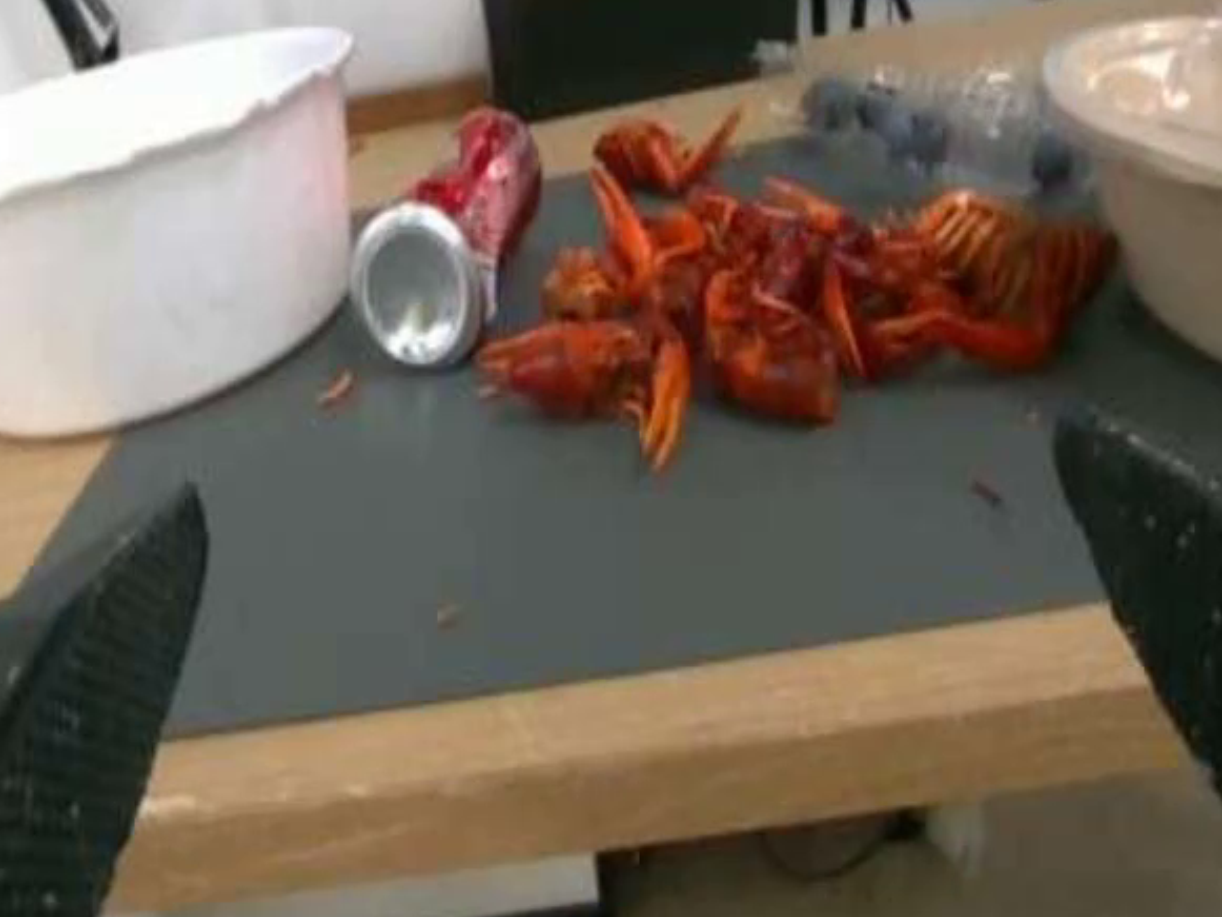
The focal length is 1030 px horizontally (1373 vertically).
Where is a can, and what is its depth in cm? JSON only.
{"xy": [436, 247], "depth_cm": 41.4}
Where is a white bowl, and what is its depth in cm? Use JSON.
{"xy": [120, 236], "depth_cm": 40.1}
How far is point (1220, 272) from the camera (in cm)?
31.0
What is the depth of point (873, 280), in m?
0.385
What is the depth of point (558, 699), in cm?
26.7
